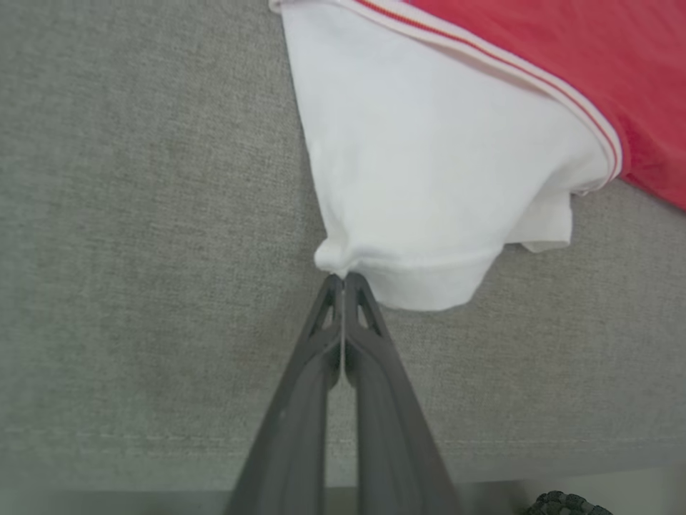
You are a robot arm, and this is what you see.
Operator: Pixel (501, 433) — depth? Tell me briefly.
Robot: The camera is separated from pixel (501, 433) by 13.8 centimetres.
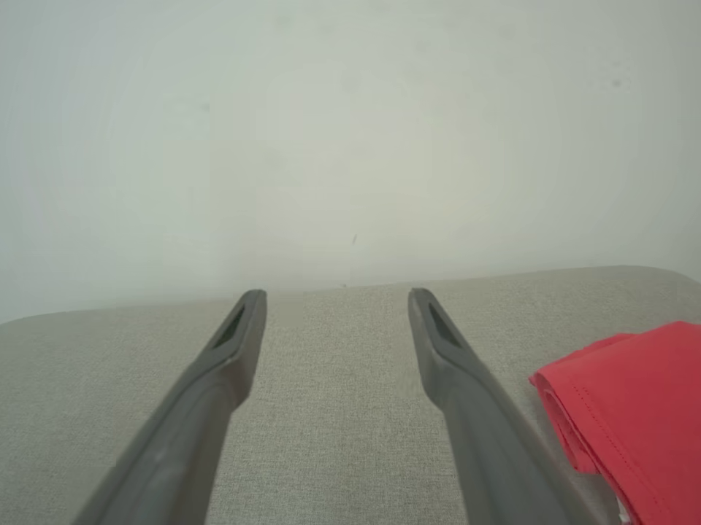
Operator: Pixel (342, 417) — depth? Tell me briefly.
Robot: The camera is separated from pixel (342, 417) by 29.9 centimetres.
